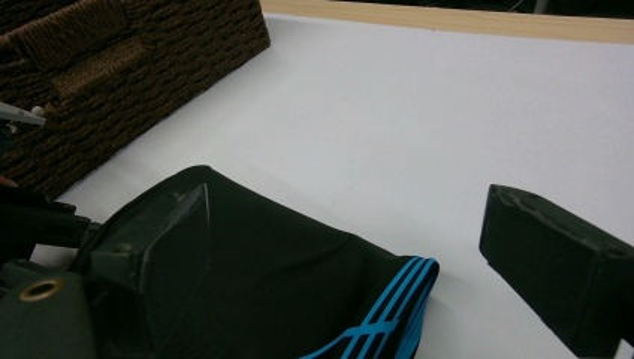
Query: Measure how much further back the spot at pixel (x=604, y=220) is relative to the spot at pixel (x=527, y=278).
Result: Around 10.1 cm deeper.
Query: What's the camera's distance to the dark cloth at pixel (x=262, y=275)?
Result: Depth: 18.5 cm.
Query: What distance is the spot at pixel (x=262, y=68) from the camera at?
Result: 37.8 cm, roughly.
Query: Give me the difference in range between the spot at pixel (x=440, y=235) and the spot at pixel (x=561, y=252), the first being farther.
Result: My estimate is 12.5 cm.
Query: Depth reading at the spot at pixel (x=289, y=234)?
Result: About 19.9 cm from the camera.
Query: Estimate the real-world distance between the dark cloth at pixel (x=262, y=275) and the spot at pixel (x=440, y=235).
Result: They're about 10.8 cm apart.
Query: Checking: how far is the spot at pixel (x=426, y=80) from my camera right now?
Result: Depth: 29.9 cm.
